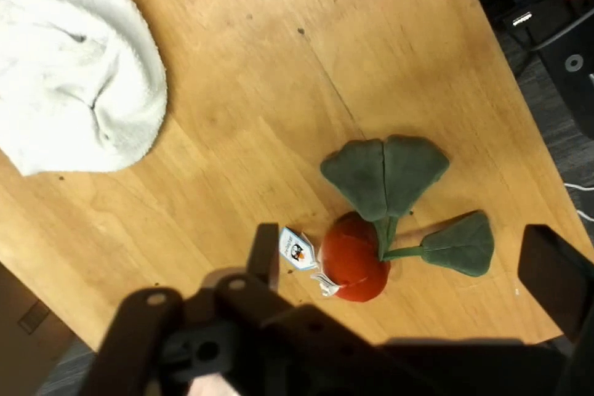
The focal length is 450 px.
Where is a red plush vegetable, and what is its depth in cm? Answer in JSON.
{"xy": [354, 260], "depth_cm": 41.2}
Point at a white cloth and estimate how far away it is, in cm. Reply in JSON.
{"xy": [68, 70], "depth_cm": 39.8}
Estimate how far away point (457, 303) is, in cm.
51.1
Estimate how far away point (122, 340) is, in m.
0.093
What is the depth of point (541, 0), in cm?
47.0
